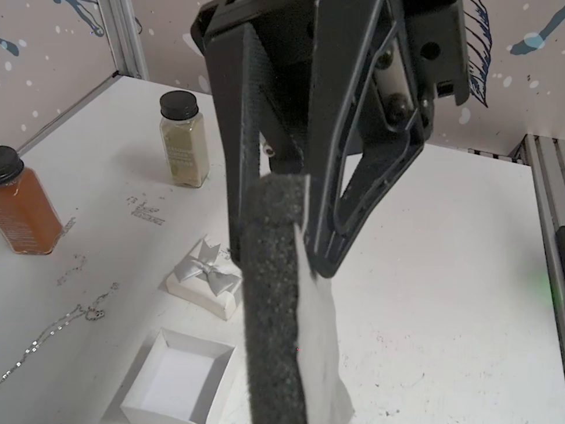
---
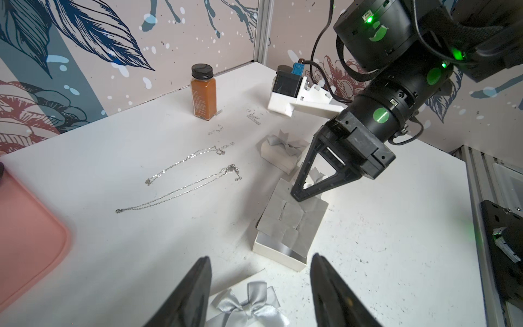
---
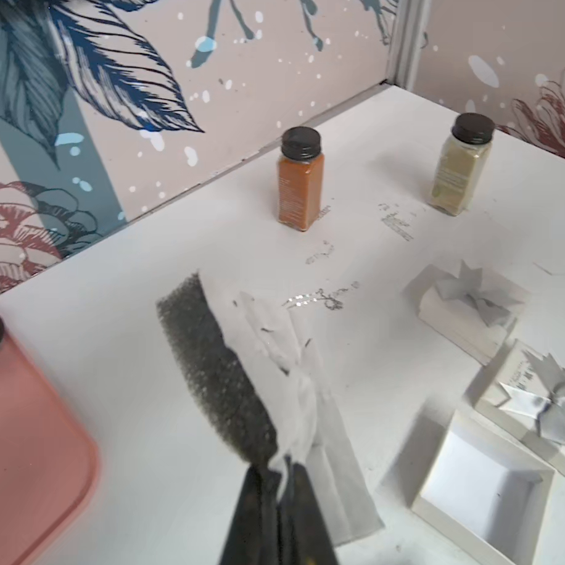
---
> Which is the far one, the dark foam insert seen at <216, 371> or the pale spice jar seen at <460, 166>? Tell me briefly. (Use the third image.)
The pale spice jar, it's more distant.
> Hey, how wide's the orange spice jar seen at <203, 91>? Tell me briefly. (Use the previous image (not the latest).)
Probably around 0.052 meters.
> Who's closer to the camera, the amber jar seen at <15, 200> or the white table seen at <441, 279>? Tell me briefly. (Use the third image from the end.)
The amber jar is closer.
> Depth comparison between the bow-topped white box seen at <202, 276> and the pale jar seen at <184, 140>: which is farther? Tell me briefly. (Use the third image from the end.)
The pale jar lies farther out.
